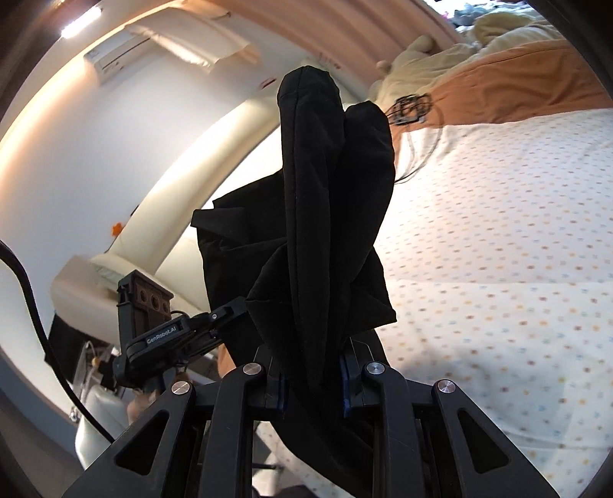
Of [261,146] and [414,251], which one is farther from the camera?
[261,146]

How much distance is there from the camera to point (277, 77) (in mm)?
1212

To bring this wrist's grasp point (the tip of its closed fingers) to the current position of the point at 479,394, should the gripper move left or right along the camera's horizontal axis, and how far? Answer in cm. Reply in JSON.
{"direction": "right", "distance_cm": 20.3}

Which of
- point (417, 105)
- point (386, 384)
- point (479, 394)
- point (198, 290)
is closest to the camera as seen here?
point (386, 384)

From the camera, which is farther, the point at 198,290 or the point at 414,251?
the point at 198,290

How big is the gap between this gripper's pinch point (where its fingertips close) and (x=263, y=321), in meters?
0.039

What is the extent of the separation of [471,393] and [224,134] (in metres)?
1.280

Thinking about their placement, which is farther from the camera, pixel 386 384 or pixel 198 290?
pixel 198 290

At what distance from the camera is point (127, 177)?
0.846 metres

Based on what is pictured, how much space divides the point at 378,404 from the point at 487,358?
26.0 centimetres

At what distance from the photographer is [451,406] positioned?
0.189 feet

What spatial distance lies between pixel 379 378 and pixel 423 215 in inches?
19.53

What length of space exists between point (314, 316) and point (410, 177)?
63.5 cm

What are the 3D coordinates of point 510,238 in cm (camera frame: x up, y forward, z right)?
(4.1, 27.7, 32.6)

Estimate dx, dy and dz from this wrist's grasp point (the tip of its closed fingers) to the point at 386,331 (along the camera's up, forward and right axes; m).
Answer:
(-0.079, 0.244, 0.129)

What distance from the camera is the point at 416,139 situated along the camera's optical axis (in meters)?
0.577

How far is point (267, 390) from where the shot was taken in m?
0.076

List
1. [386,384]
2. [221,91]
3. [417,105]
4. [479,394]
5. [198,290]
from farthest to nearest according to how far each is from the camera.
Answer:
[221,91] > [198,290] > [417,105] > [479,394] > [386,384]

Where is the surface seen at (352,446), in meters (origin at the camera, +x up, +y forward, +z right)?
(-0.089, 0.088, 0.021)

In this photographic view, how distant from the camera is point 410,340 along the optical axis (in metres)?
0.327

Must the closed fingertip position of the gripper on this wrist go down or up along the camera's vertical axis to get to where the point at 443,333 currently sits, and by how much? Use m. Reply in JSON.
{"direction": "down", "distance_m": 0.065}

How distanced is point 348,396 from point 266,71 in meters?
1.778

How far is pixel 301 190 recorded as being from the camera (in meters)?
0.090

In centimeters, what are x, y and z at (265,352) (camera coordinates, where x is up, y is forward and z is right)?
(-4.0, 9.9, -2.0)

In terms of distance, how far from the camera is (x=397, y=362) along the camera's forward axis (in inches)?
12.60

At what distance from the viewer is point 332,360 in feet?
0.313

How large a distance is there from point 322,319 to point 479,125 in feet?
2.263
